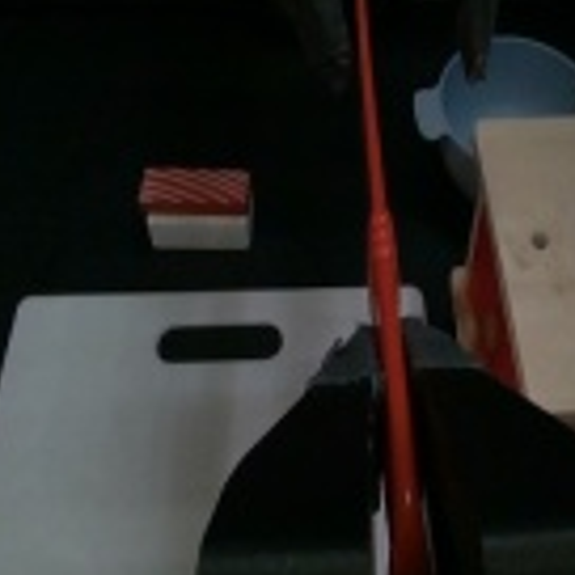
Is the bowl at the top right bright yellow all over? No, the bowl is light blue, not yellow.
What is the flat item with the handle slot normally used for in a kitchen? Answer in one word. Cutting
Work out how far the surface at (467, 150) is from the camera's viewpoint. Use cm. 44.3 cm
Say whether the surface at (86, 73) sits closer to the lens than the surface at (217, 484) does. Reply YES or NO. NO
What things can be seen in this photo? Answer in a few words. White board, striped block, bowl, wooden object, thin red object
How much farther off is the surface at (205, 441) than the surface at (340, 547) (cm)? 33.2 cm
